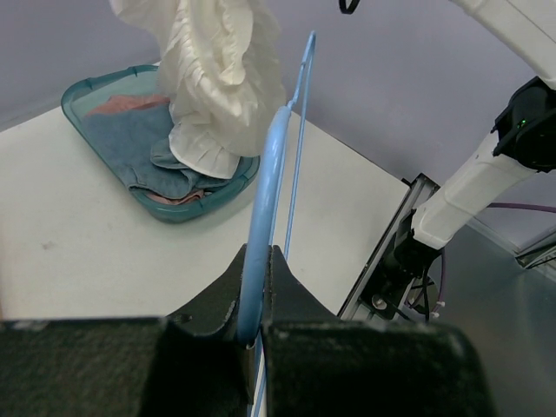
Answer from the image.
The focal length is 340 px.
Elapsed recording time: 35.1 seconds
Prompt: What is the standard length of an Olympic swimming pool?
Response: 50 metres

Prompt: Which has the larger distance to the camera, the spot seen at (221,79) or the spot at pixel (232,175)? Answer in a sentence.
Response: Of the two, the spot seen at (221,79) and the spot at pixel (232,175), the farther is the spot at pixel (232,175).

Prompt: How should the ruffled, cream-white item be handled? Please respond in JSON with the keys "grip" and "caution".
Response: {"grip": "gentle pinch", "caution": "avoid pulling hard, as the thin material may tear or snag"}

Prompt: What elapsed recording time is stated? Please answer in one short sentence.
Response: The stated elapsed recording time is 35.1 seconds.

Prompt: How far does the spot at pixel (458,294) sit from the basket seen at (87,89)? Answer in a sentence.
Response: A string stretched from the basket seen at (87,89) to the spot at pixel (458,294) would measure 840 millimetres.

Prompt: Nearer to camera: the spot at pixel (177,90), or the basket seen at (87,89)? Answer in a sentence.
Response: Of the two, the spot at pixel (177,90) and the basket seen at (87,89), the one nearest the camera is the spot at pixel (177,90).

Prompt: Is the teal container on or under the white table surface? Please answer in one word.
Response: On

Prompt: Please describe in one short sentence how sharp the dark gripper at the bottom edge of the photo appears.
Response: The dark gripper at the bottom edge appears somewhat blurred.

